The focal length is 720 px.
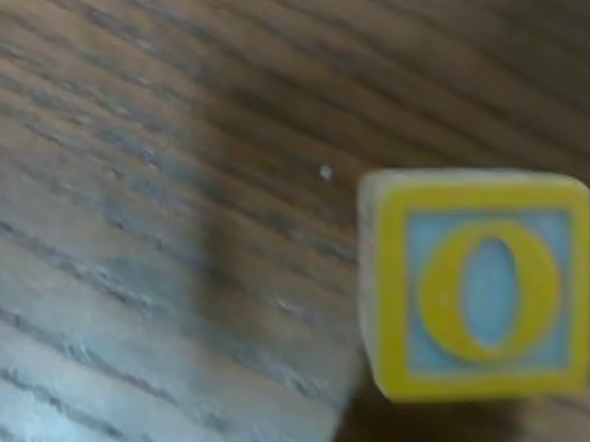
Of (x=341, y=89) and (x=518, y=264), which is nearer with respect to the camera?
(x=518, y=264)

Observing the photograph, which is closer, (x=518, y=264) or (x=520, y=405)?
(x=518, y=264)

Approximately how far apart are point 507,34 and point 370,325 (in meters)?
0.06

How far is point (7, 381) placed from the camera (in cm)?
12.7

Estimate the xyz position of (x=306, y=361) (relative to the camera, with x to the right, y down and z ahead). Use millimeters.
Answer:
(2, 25, 126)

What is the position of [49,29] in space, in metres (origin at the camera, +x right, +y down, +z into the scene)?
(-0.039, -0.030, 0.122)

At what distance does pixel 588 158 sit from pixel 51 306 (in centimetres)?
9.6

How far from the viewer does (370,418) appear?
0.13 m

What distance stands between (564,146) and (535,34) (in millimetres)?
20

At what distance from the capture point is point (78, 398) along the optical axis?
0.13 m

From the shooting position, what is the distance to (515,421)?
0.13 m

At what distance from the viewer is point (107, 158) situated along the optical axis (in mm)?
124

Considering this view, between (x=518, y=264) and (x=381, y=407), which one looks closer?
(x=518, y=264)

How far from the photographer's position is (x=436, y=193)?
3.63 inches

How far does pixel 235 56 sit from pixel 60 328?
2.15 inches

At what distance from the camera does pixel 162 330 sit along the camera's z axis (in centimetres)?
12.6

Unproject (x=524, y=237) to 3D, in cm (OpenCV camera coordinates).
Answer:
(3.0, 0.2, 9.2)

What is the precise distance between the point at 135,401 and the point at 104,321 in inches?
0.59

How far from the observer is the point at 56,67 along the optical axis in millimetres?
122

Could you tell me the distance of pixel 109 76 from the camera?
12.2cm
